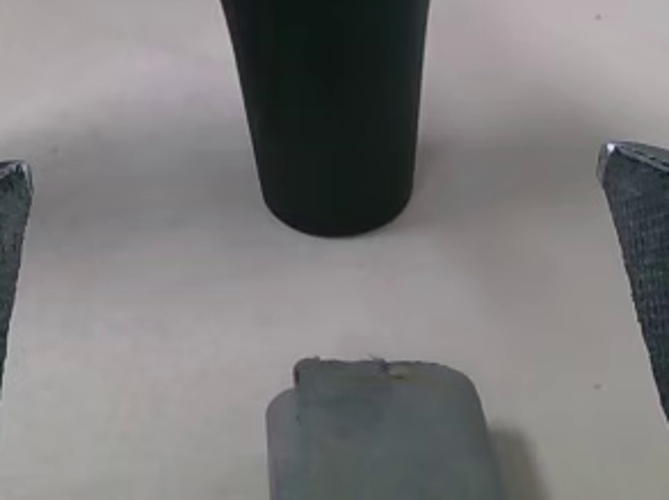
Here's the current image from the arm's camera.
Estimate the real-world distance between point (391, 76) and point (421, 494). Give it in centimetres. ~13.5 cm
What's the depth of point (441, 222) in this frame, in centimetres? About 33.9 cm from the camera.
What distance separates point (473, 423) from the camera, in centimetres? Around 23.7 cm.
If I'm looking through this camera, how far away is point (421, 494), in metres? That's 0.221 m.
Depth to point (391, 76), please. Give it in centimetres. 29.5 cm, roughly.
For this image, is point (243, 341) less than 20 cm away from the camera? No.
